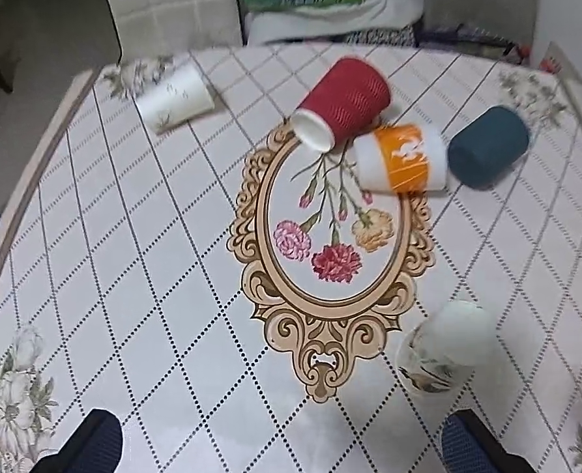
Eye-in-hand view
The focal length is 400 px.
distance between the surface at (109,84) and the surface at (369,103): 43.5 cm
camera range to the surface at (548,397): 31.9 cm
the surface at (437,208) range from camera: 43.7 cm
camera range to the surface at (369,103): 45.1 cm
